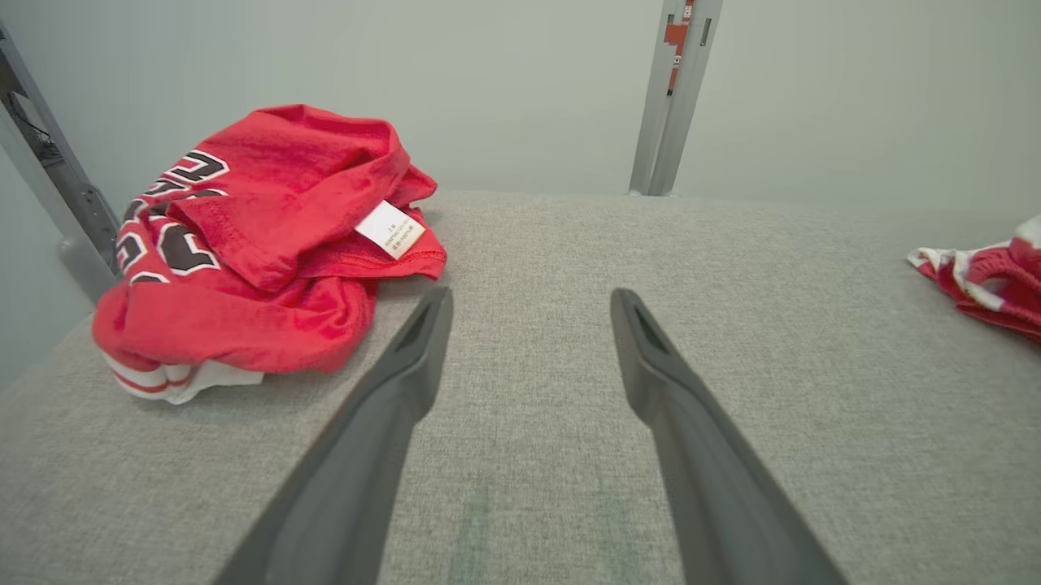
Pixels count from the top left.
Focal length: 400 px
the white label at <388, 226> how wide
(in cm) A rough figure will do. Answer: 3
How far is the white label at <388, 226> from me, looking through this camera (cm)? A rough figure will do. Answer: 23
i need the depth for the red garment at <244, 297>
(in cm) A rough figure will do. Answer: 20
